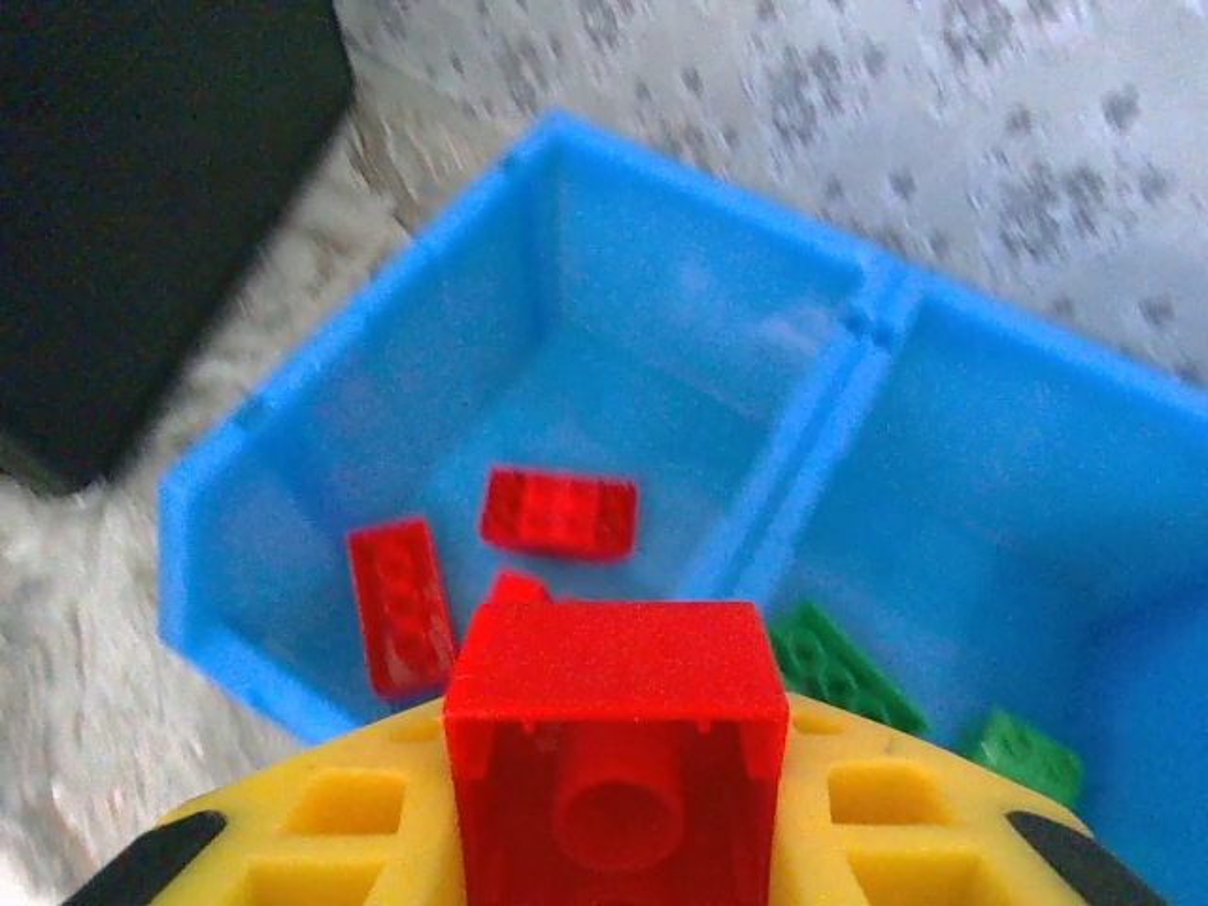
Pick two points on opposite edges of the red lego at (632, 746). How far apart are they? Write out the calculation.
Physical size ≈ 2.9 cm
Endpoints: (448, 746), (784, 746)
Apparent size = 784 - 448 = 336 px
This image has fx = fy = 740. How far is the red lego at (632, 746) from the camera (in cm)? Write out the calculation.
Depth = focal length · physical size / apparent size = 740 · 2.9 / 336 = 6.4 cm
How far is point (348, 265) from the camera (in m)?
0.400
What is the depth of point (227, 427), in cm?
21.7
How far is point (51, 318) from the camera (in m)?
0.268
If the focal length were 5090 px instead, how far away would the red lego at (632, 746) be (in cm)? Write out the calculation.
Depth = focal length · physical size / apparent size = 5090 · 2.9 / 336 = 43.9 cm
